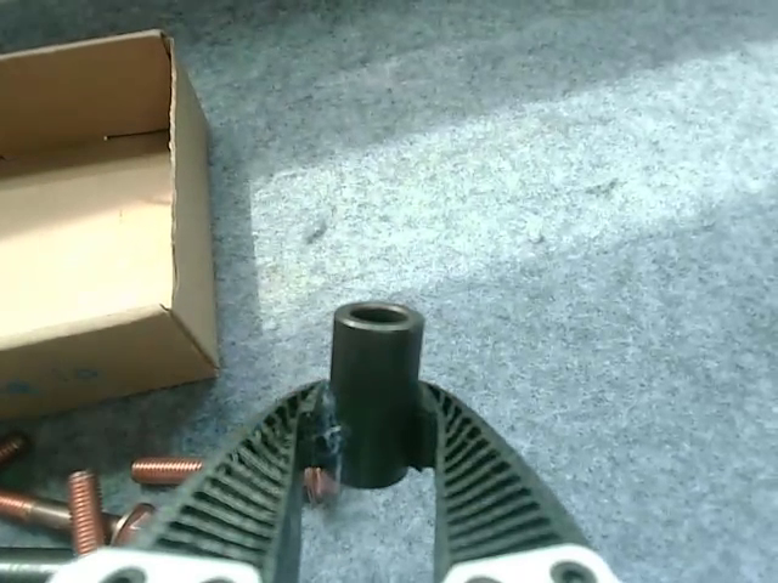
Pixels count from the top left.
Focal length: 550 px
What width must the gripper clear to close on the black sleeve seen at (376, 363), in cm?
1.9 centimeters
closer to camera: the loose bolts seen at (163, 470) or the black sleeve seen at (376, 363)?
The black sleeve
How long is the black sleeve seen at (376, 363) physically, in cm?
4.0 centimeters
